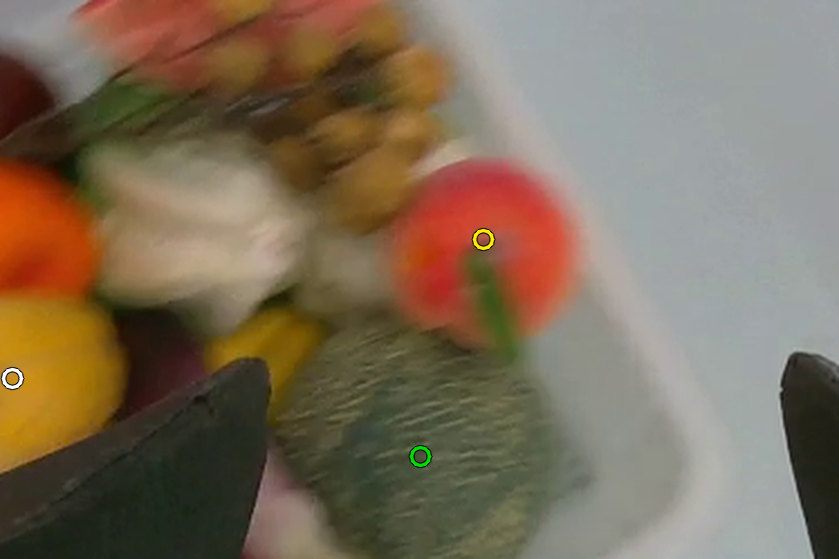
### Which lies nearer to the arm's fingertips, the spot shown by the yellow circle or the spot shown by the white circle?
spot shown by the yellow circle

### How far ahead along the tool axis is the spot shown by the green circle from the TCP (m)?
0.063

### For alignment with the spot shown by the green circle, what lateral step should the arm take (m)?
0.038 to the left

